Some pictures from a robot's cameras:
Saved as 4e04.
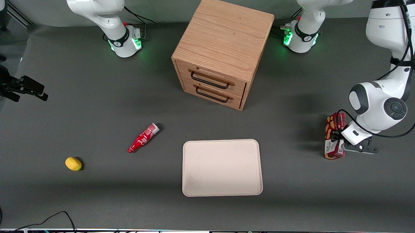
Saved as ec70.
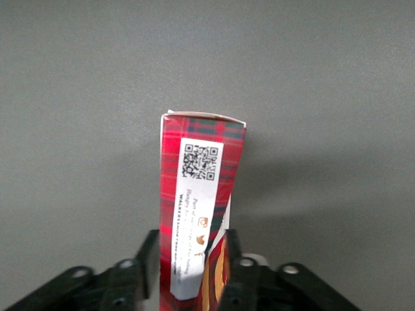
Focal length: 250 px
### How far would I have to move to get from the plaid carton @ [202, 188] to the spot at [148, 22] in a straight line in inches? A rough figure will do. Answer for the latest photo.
roughly 7 inches

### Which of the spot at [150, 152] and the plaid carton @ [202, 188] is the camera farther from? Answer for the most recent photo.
the spot at [150, 152]

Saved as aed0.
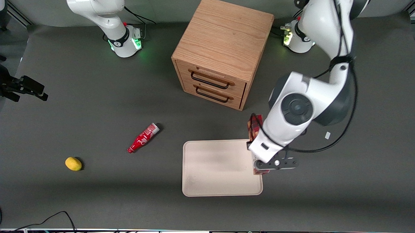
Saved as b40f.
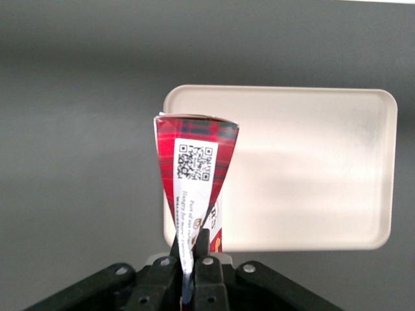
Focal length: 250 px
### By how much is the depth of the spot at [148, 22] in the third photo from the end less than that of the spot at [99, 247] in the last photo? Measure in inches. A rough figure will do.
8 inches

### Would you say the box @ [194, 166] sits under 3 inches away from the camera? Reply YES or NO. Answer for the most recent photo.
NO

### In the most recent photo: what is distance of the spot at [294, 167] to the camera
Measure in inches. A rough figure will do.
roughly 16 inches

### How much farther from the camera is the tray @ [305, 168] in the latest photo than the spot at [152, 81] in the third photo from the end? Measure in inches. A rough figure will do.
8 inches

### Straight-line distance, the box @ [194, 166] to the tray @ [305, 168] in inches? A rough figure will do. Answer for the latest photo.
roughly 14 inches

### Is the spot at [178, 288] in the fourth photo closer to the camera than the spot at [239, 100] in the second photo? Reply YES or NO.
YES

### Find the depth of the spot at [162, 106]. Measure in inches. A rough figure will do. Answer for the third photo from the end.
roughly 8 inches

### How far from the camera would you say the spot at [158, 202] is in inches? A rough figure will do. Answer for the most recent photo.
roughly 16 inches

